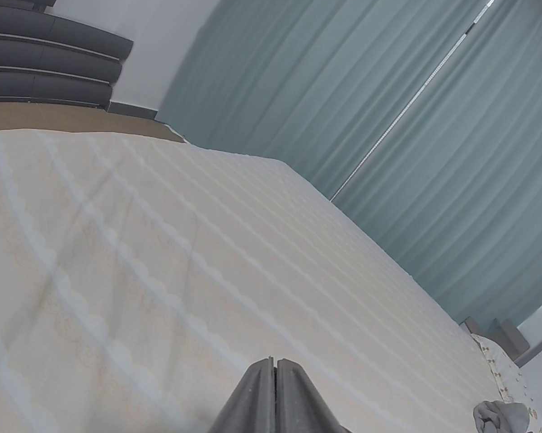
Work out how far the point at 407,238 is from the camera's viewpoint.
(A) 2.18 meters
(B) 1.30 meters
B
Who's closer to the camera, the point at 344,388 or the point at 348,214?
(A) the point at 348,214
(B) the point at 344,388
B
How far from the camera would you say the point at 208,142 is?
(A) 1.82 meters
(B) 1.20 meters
A
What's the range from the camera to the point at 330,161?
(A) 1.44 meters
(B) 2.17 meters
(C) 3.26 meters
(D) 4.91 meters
A
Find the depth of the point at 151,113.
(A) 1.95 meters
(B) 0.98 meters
A
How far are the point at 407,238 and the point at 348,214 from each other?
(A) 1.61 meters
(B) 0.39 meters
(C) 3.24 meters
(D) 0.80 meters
B
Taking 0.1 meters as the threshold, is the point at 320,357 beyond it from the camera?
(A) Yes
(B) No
A
